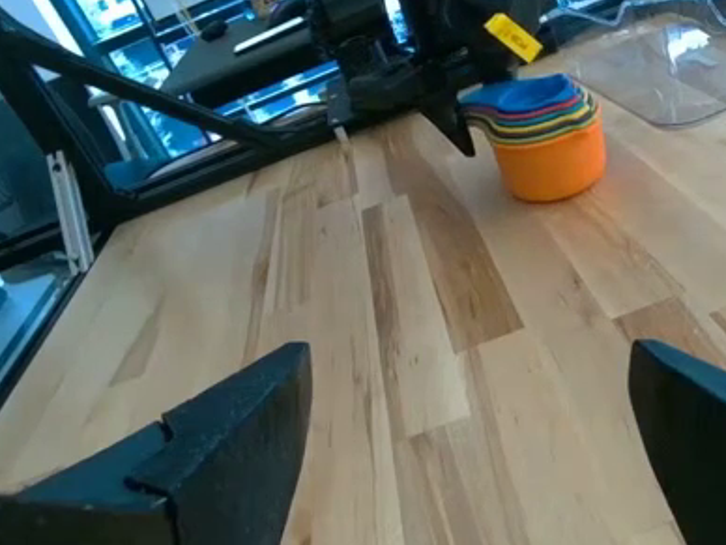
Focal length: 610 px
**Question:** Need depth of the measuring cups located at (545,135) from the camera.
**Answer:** 0.409 meters

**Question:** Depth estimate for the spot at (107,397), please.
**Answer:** 0.463 meters

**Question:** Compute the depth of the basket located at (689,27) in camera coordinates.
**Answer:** 0.422 meters

